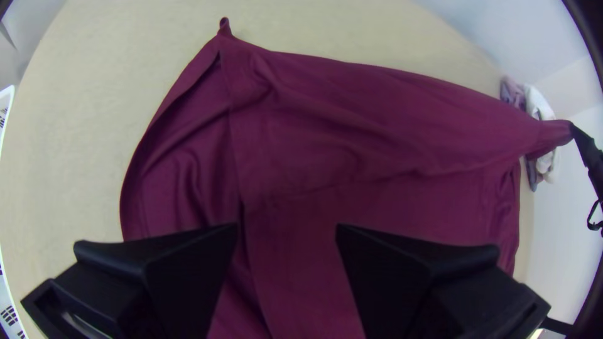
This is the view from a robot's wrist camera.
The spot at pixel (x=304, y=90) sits 17.1 centimetres from the camera.
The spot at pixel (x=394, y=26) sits 22.8 centimetres from the camera.
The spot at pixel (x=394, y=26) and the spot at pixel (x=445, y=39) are 15.1 centimetres apart.
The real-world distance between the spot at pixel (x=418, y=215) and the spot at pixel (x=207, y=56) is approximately 24.0 centimetres.
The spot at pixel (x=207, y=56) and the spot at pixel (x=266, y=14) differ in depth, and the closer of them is the spot at pixel (x=207, y=56).
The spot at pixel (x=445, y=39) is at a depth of 26.3 centimetres.
